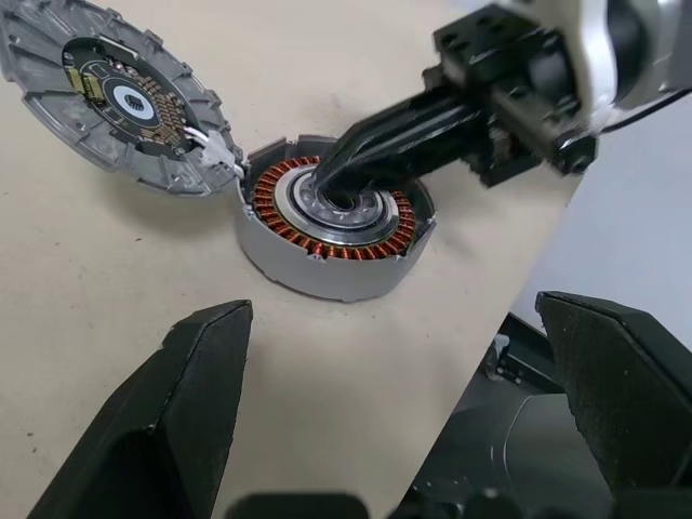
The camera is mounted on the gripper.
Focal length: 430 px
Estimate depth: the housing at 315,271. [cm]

16.8 cm from the camera.

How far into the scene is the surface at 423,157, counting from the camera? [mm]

Maybe 172 mm.

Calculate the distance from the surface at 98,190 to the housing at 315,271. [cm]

Roughly 10.1 cm.

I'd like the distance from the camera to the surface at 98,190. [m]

About 0.182 m.

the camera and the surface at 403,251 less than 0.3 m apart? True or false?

true

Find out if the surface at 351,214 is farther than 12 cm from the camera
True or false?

true

